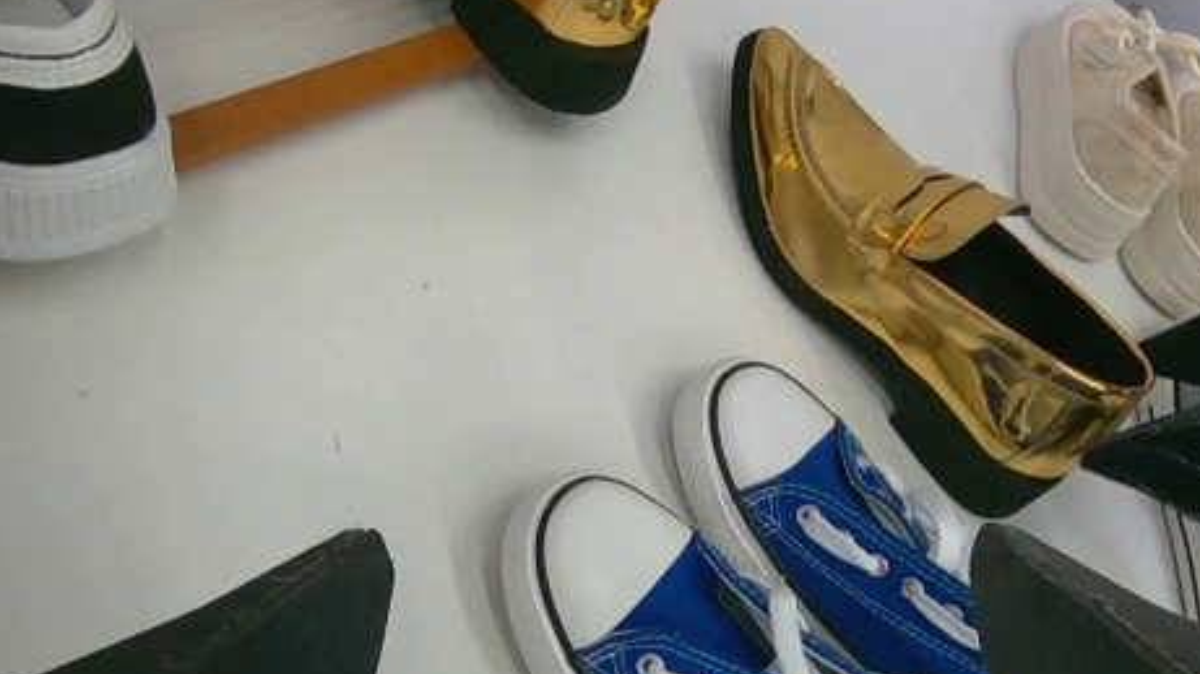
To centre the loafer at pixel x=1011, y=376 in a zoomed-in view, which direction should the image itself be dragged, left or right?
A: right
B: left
B
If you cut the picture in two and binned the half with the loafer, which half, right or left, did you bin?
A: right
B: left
A
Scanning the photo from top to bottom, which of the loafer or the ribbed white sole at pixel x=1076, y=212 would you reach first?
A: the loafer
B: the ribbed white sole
B
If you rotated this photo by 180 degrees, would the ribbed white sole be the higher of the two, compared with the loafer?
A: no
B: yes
A
